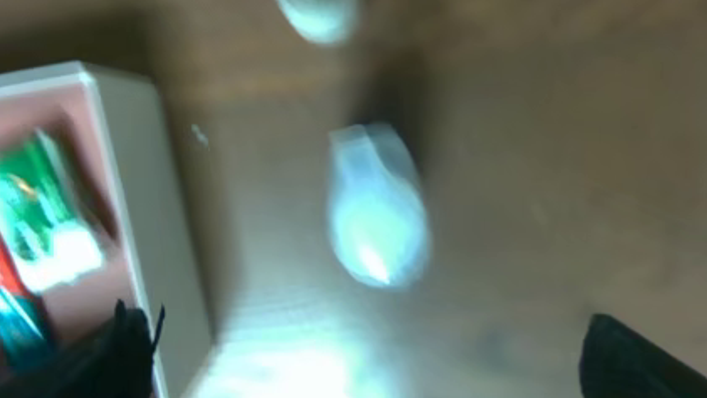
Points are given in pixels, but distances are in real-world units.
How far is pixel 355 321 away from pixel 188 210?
135 millimetres

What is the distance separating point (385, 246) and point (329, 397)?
0.22 m

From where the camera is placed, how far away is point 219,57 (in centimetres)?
35.8

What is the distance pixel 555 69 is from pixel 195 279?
27.6 cm

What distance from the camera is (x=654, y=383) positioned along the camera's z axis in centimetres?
7.0

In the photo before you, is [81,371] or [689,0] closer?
[81,371]

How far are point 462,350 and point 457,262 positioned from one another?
0.199 ft

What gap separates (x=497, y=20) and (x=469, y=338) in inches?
8.45

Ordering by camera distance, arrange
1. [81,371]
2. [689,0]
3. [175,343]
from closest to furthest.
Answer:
1. [81,371]
2. [175,343]
3. [689,0]

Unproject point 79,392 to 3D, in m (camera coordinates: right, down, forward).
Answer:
(-0.038, 0.026, 0.078)

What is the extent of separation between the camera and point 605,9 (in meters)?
0.35

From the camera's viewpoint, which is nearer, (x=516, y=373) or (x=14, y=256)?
(x=14, y=256)

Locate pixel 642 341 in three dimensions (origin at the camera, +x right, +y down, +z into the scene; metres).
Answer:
(0.042, 0.021, 0.080)

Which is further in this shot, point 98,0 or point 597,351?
point 98,0

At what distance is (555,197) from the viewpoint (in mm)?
364

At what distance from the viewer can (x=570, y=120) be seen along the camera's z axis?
1.171 feet

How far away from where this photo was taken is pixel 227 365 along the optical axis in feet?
1.26

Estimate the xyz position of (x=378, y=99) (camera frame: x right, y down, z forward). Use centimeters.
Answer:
(1.7, -6.6, 35.9)

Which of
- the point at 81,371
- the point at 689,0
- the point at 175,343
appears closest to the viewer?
the point at 81,371

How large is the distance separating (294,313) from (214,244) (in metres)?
0.07

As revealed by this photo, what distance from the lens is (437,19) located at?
351 mm

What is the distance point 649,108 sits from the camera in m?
0.35

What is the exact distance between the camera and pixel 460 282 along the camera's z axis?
0.37 metres
